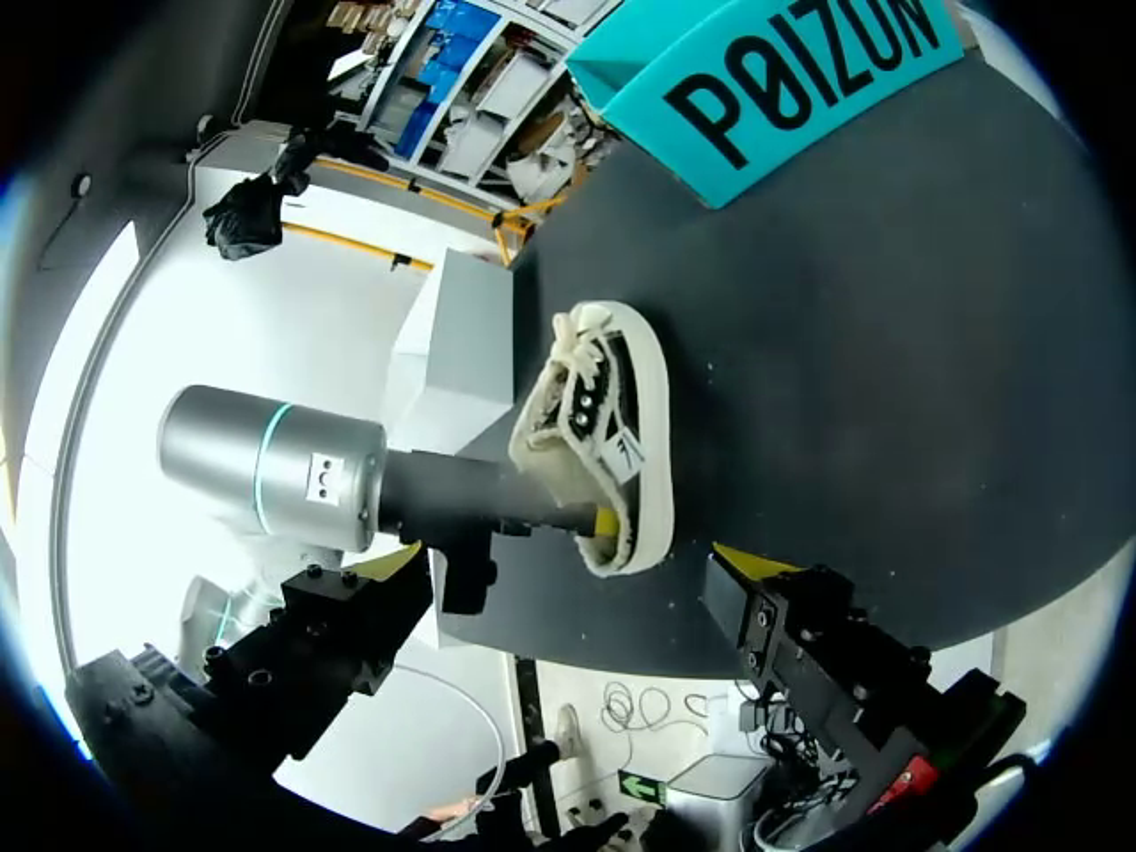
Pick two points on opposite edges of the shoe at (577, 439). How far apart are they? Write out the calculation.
True size ≈ 13.9 cm
Edge pixels: (509, 443), (667, 436)
Size in pixels = √((667 − 509)² + (443 − 436)²) = 158 px
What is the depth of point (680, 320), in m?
0.33
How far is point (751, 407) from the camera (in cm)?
25.6
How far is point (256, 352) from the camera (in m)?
1.28
